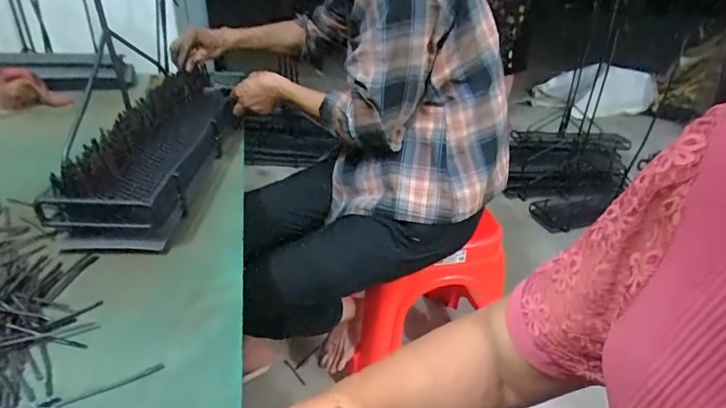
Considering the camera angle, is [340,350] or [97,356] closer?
[97,356]

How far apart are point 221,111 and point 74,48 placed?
117.2 cm

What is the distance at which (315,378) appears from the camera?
1250mm

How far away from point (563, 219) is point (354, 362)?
1.30 meters

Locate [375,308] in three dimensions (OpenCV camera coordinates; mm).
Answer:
(32, 248, 1054)

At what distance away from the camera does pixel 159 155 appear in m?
0.78

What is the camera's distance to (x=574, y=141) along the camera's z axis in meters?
2.48

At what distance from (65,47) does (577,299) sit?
2.00 m

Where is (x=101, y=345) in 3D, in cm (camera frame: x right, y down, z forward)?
(-28.6, 15.7, 50.5)

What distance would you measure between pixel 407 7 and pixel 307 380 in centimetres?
99.0

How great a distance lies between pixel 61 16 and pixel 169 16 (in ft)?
1.17

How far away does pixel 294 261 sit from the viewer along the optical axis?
32.92 inches

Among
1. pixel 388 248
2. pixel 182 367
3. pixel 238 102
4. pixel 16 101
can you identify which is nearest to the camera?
pixel 182 367

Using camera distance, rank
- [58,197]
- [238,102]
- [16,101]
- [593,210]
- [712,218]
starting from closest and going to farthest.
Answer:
[712,218] → [58,197] → [238,102] → [16,101] → [593,210]

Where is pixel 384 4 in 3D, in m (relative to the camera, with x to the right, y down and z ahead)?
(0.033, -0.298, 0.685)

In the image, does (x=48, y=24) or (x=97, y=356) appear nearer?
(x=97, y=356)

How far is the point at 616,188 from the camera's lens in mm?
2115

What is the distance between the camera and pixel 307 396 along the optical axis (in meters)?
1.20

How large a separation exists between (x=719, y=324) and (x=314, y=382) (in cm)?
118.3

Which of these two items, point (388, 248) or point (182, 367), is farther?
point (388, 248)

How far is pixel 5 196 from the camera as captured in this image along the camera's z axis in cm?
76.7

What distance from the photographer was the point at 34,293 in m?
0.56

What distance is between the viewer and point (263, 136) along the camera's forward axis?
2296 mm
